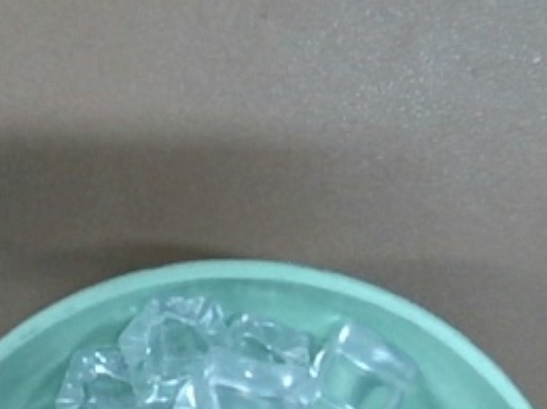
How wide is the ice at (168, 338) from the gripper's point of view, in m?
0.017
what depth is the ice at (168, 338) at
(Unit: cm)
17.5
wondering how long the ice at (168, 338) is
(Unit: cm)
2.5
